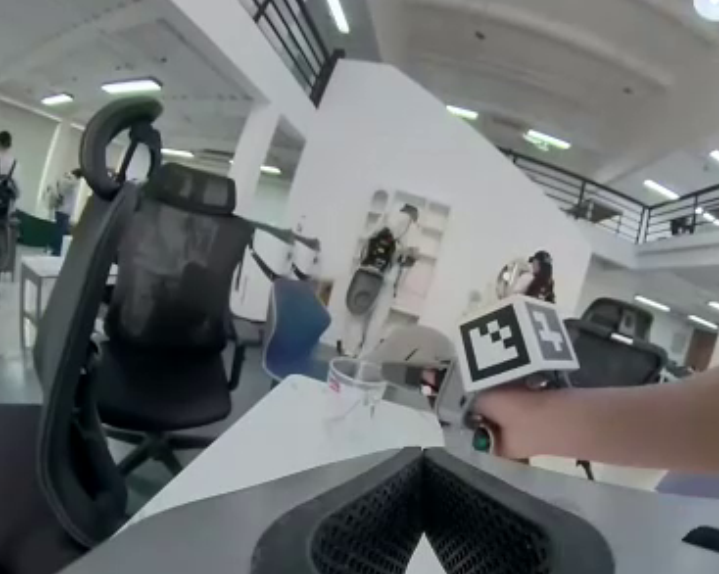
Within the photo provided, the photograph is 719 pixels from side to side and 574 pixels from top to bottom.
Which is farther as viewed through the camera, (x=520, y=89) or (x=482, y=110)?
(x=482, y=110)

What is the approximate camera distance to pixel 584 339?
994 millimetres

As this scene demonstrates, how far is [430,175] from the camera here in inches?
130.40

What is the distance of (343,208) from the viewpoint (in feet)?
11.474

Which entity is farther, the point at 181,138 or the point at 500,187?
the point at 181,138

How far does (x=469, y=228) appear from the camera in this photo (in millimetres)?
3228

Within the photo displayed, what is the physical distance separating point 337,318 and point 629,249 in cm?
516.7

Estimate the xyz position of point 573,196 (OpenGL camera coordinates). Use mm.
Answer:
(4060, 1838, -4732)

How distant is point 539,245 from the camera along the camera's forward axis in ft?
10.285

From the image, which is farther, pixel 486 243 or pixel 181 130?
pixel 181 130

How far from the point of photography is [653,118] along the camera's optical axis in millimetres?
3878

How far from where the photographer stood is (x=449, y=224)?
3.259m

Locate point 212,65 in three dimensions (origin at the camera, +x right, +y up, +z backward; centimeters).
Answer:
(-163.0, 232.9, -269.7)

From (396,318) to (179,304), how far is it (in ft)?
8.189

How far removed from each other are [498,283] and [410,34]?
220.63 inches

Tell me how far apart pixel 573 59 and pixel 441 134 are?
382.1 centimetres

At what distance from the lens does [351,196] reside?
3484 mm

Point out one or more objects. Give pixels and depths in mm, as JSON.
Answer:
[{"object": "cup", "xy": [353, 382], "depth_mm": 355}]
